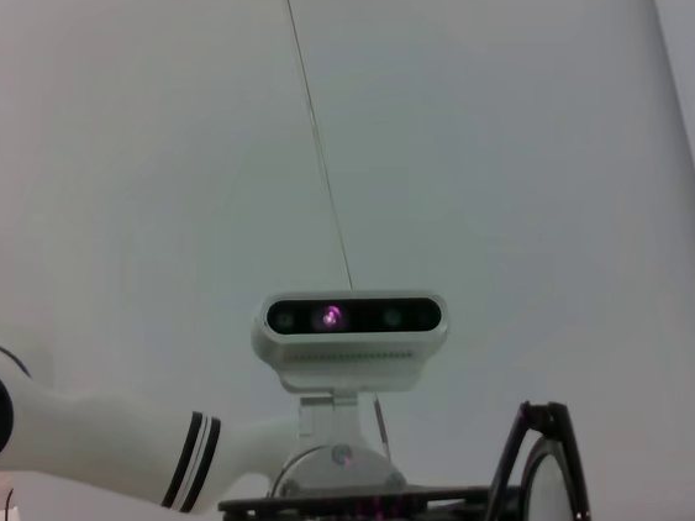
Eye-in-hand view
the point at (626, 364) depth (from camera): 78.1 centimetres
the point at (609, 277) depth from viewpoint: 78.5 centimetres
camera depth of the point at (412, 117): 78.4 centimetres
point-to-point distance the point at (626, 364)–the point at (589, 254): 12.0 centimetres
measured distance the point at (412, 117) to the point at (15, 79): 40.8 centimetres
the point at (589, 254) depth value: 78.6 centimetres
